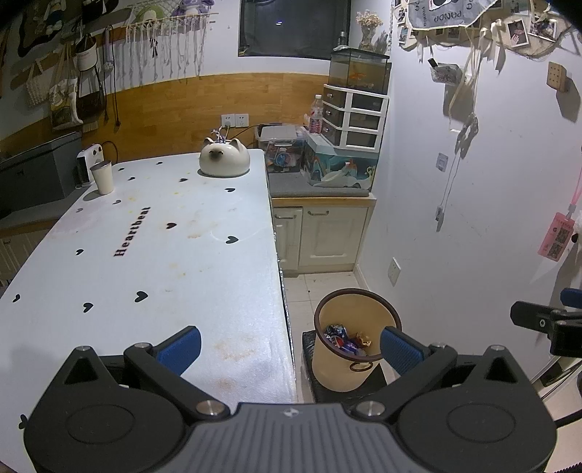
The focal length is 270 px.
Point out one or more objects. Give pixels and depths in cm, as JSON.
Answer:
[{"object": "low cabinet", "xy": [320, 237], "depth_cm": 143.5}, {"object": "beige waste bin", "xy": [337, 375], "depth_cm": 72.3}, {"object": "white cat-shaped kettle", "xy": [224, 158], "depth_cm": 79.0}, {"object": "paper cup", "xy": [103, 177], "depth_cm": 71.2}, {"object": "white table", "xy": [146, 255], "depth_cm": 51.7}, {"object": "fish tank", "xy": [358, 73], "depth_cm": 93.9}]

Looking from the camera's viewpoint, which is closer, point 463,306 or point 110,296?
point 110,296

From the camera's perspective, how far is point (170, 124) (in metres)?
1.427

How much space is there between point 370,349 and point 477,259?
17.54 inches

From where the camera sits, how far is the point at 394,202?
1107mm

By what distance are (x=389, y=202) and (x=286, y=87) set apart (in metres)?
0.957

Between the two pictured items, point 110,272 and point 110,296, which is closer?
point 110,296

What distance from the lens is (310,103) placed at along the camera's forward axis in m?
1.477

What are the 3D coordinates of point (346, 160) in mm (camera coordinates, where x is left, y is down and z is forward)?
(-268, -498, 1203)

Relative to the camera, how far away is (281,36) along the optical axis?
1.212m

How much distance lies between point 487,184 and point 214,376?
0.770 meters

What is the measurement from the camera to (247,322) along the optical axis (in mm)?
405

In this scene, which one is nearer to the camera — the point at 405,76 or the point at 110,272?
the point at 110,272

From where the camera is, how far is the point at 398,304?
1126 millimetres

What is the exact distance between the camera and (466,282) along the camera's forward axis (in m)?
0.692

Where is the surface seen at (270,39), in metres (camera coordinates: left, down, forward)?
(0.120, -1.371, 1.216)

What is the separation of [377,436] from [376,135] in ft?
4.325

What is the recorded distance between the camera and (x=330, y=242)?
1.468 meters
